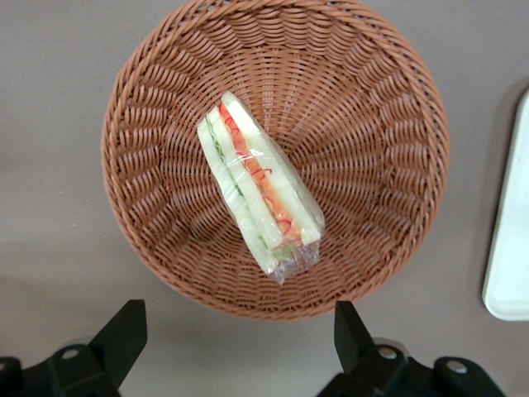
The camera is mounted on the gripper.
Q: Would the gripper be moving away from the reddish-brown wicker basket near (373, 99) if it shifted to the right?
1: Yes
2: No
A: 2
Q: Taking the sandwich as the fixed target, in which direction, right or left, must the cream tray near (508, 247) travel within the frame?
1: left
2: right
A: 1
Q: which direction in depth does the cream tray near (508, 247) travel to get to the sandwich: farther from the camera or closer to it?
1: closer
2: farther
A: 1
Q: Tell me whether the sandwich needs to go down or up in the image to reach the reddish-brown wicker basket near (373, 99).
1: up
2: down
A: 1
Q: To put the reddish-brown wicker basket near (373, 99) at the cream tray near (508, 247), which way in the frame must it move? Choose up or down.
1: down
2: up
A: 1
